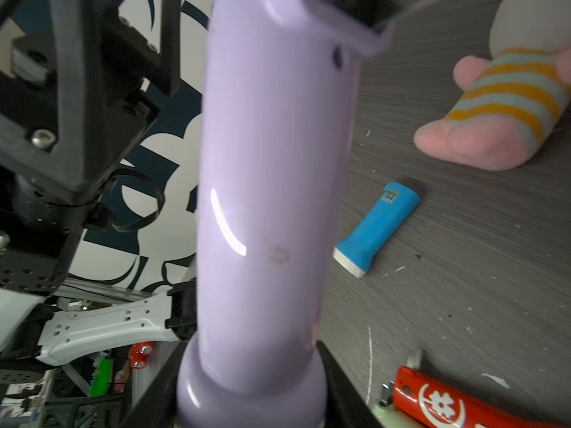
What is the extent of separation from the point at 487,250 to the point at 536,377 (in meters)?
0.096

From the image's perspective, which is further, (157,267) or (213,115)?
(157,267)

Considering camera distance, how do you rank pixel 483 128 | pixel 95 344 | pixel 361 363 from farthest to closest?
pixel 95 344, pixel 361 363, pixel 483 128

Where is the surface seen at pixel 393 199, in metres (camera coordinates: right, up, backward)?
(0.126, 0.016, -0.306)

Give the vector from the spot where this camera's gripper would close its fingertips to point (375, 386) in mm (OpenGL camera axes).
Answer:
(110, -128, -187)

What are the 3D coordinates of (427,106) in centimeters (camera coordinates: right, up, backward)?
(18.6, 13.4, -34.8)

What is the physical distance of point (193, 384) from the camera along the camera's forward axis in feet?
0.199

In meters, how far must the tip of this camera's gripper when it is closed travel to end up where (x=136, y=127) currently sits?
0.136

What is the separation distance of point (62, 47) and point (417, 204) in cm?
33.7

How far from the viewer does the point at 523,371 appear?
0.711ft

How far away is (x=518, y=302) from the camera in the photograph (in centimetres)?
23.2

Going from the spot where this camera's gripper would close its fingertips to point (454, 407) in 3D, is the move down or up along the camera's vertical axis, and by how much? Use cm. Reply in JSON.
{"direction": "down", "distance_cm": 9.2}

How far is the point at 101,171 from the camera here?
0.097 meters

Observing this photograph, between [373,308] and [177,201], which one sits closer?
[373,308]

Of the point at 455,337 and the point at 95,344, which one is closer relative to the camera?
the point at 455,337

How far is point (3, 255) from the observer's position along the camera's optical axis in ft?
0.589

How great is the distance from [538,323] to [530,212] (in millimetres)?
89

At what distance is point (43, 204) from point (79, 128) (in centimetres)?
12.5

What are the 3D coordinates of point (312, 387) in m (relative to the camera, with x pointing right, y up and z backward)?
(0.007, -0.045, -0.068)

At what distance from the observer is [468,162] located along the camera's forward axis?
26.4 cm

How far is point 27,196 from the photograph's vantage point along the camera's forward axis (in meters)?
0.151

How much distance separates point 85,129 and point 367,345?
1.080ft

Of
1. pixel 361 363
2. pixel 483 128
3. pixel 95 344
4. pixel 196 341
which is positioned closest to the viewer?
pixel 196 341

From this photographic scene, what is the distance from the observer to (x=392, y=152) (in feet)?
1.186

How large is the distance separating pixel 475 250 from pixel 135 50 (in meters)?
0.332

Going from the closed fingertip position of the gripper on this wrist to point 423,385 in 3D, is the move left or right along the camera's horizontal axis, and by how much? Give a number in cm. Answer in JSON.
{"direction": "right", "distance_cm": 13.1}

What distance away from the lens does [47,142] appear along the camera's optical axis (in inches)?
3.35
